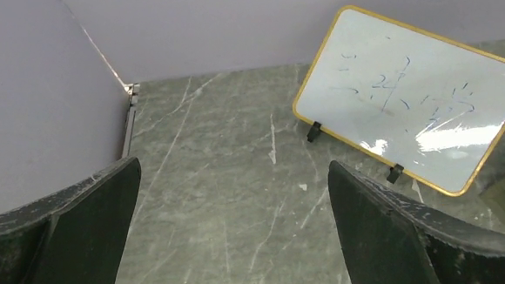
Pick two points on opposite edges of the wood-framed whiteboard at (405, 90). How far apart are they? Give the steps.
Real span ≈ 29.8 cm
Opposite edges: (320, 48), (499, 137)
Span in pixels = sqrt((499 - 320)^2 + (137 - 48)^2) = 200 px
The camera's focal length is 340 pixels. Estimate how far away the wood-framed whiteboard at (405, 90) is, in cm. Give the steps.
Distance = focal length * real span / span in pixels = 340 * 29.8 / 200 = 50.7 cm
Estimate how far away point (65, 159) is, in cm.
52.0
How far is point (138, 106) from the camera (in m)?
0.717
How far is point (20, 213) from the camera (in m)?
0.086
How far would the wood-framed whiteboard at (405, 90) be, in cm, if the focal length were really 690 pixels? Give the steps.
Distance = focal length * real span / span in pixels = 690 * 29.8 / 200 = 102.8 cm
